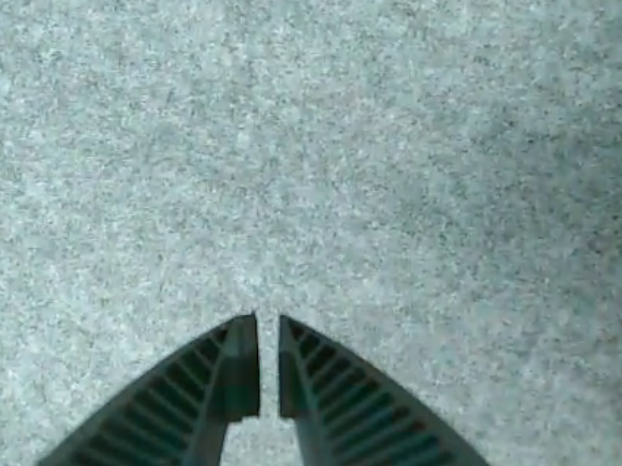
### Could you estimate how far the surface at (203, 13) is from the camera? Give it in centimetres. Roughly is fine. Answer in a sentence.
The camera is separated from the surface at (203, 13) by 26 centimeters.

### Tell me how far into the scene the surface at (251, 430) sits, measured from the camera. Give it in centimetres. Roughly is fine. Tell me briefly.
The scene depth at the surface at (251, 430) is 27 centimeters.

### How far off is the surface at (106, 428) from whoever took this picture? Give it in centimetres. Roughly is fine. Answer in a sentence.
From the lens, the surface at (106, 428) is about 10 centimeters away.

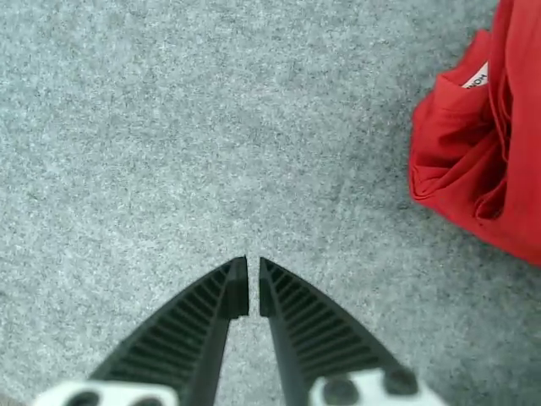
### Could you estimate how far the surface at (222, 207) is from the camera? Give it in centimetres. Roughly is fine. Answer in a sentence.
The camera is separated from the surface at (222, 207) by 27 centimeters.

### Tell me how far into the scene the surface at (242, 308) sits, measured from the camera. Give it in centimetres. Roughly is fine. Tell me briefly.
The scene depth at the surface at (242, 308) is 12 centimeters.

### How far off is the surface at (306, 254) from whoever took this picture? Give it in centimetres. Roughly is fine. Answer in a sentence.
From the lens, the surface at (306, 254) is about 26 centimeters away.

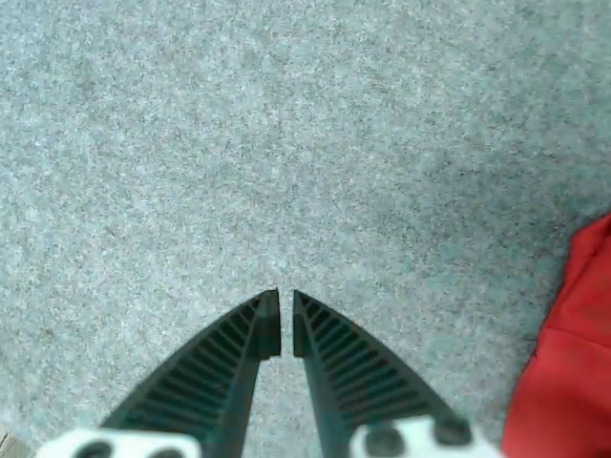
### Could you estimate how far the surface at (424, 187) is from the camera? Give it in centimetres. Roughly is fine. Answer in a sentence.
The camera is separated from the surface at (424, 187) by 26 centimeters.

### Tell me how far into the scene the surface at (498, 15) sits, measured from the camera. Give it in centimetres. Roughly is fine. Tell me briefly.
The scene depth at the surface at (498, 15) is 25 centimeters.

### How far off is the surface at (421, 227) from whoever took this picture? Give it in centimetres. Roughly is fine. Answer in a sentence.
From the lens, the surface at (421, 227) is about 26 centimeters away.

